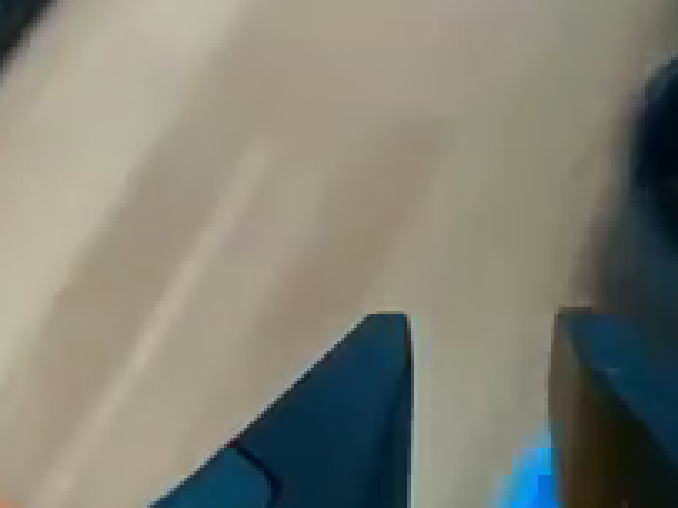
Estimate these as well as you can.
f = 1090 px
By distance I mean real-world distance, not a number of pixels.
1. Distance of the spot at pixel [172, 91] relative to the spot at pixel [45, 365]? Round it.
16 cm
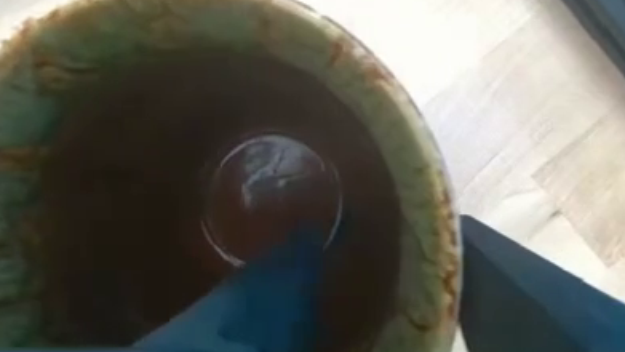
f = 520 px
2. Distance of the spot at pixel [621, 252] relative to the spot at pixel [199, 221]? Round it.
16 cm
